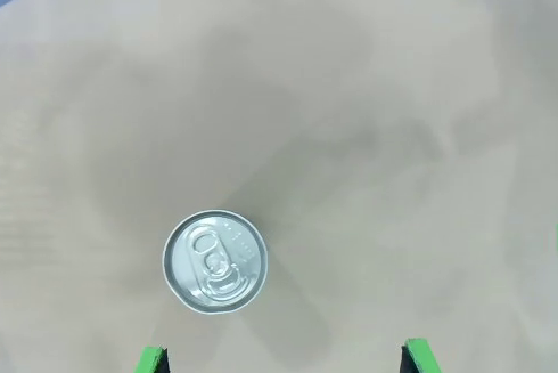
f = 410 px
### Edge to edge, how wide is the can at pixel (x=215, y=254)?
52 mm

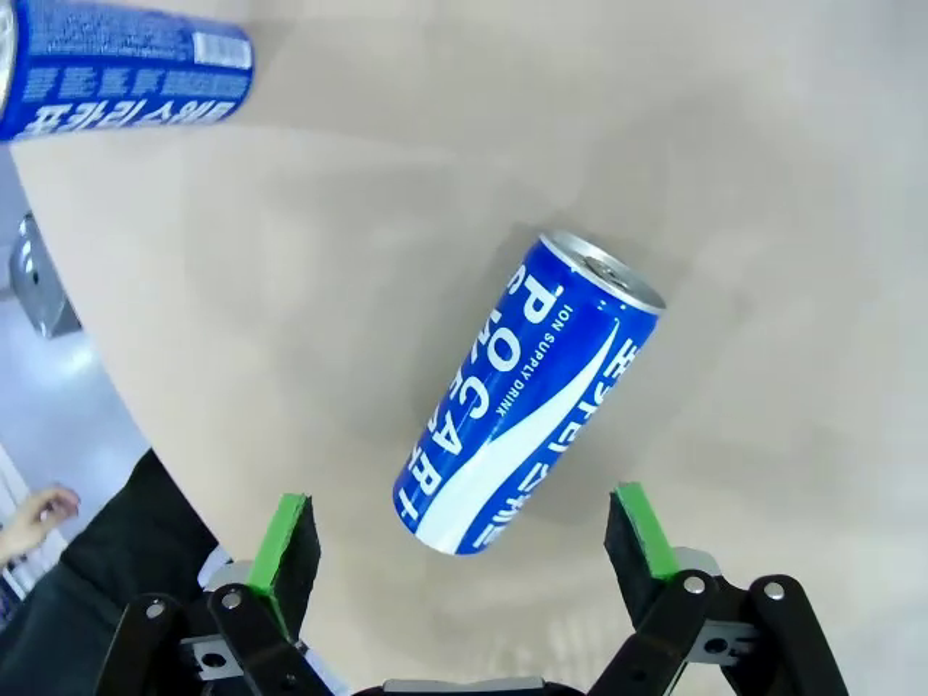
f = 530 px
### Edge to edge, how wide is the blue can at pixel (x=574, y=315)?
49 mm

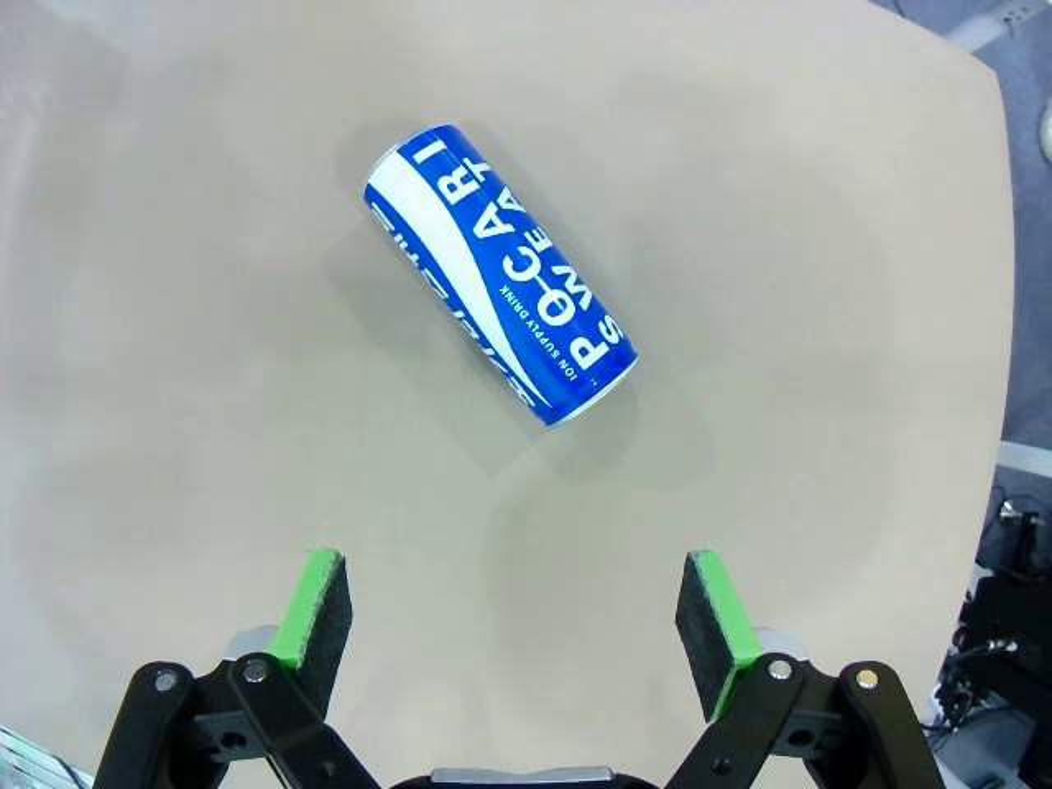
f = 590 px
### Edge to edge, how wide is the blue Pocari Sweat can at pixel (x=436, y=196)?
49 mm

